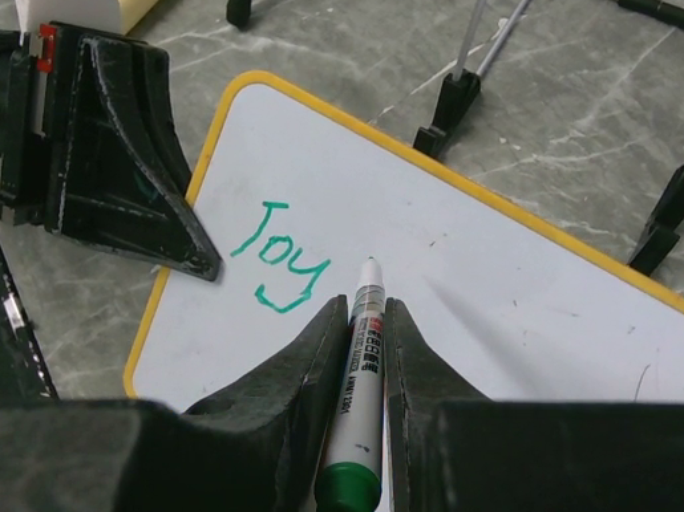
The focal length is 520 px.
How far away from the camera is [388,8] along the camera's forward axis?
390mm

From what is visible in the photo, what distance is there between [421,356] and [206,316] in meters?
0.20

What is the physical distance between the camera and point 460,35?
36.9 centimetres

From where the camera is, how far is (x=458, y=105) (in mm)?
331

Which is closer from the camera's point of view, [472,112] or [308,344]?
[308,344]

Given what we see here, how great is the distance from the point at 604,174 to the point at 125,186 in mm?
281

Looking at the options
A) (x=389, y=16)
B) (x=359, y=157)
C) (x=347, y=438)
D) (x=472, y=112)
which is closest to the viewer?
(x=347, y=438)

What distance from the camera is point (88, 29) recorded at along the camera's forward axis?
252mm

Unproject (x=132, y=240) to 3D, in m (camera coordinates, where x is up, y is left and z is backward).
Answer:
(0.008, 0.107, -0.275)

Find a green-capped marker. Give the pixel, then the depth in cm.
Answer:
[363,372], 11.1 cm

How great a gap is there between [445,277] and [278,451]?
187 mm

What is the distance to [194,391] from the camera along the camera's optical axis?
0.29 metres

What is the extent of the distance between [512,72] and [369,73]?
0.10 meters

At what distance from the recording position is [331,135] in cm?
24.2

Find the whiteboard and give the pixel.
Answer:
(534, 317)

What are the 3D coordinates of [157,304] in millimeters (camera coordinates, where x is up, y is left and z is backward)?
(-26, 100, -293)

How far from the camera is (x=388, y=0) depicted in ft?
1.28

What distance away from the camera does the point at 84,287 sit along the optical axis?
40.6 centimetres

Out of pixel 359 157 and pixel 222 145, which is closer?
pixel 359 157
